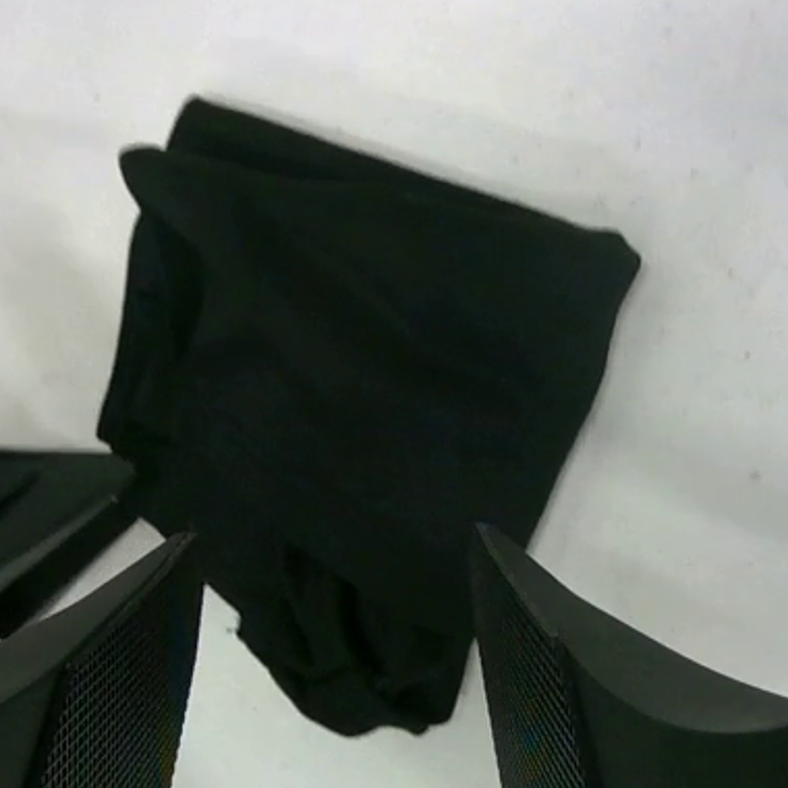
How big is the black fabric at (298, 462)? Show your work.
True span: about 18.7 cm
Edges: (242, 635), (394, 166)
Span in pixels = sqrt((394 - 242)^2 + (635 - 166)^2) = 493 px
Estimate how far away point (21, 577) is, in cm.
35.1
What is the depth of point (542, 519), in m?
0.247
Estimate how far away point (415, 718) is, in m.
0.267
